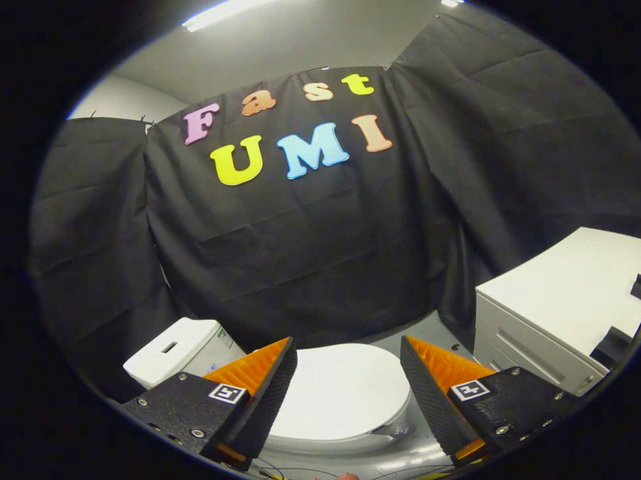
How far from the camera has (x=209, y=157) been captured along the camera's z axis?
1.120 metres

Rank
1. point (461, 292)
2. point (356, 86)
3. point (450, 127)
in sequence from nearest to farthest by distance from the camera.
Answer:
point (450, 127) → point (461, 292) → point (356, 86)

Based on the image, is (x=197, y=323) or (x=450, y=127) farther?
(x=450, y=127)

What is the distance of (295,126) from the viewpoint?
1.107m

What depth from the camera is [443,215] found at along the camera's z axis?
3.260 feet

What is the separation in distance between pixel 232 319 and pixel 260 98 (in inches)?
62.86

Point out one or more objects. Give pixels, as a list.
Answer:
- tank (181,357)
- white cabinet (562,307)
- toilet lid (340,393)

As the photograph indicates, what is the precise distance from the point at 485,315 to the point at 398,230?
82.7cm

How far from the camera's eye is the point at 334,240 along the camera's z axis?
1.116m

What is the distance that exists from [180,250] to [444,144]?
1.549 meters

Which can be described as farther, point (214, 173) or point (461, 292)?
point (214, 173)

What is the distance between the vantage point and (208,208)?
1.111 meters

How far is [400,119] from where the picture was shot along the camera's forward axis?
40.59 inches

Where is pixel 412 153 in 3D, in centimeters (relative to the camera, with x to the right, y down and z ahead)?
(47.9, -54.9, 103.0)

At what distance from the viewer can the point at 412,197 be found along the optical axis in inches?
42.54

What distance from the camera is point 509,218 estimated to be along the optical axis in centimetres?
63.6

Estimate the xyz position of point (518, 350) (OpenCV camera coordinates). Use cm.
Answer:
(32.9, 21.8, 20.7)

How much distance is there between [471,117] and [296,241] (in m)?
1.106
